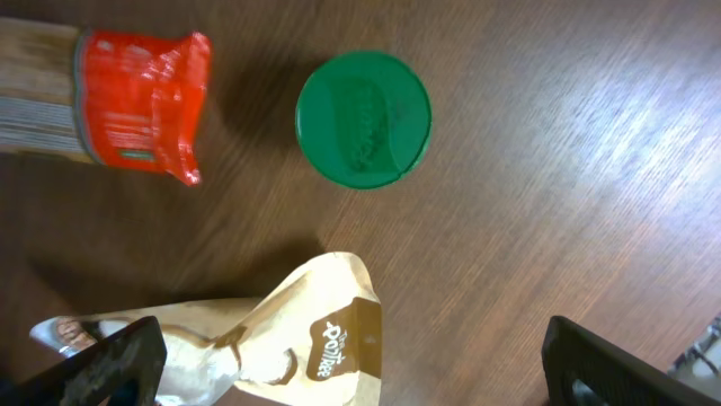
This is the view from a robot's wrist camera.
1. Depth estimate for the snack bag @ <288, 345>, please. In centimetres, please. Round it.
23 centimetres
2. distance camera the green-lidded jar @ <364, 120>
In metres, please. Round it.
0.17 metres
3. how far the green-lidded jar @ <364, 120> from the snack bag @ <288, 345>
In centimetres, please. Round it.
15 centimetres
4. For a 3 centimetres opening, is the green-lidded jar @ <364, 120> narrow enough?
no
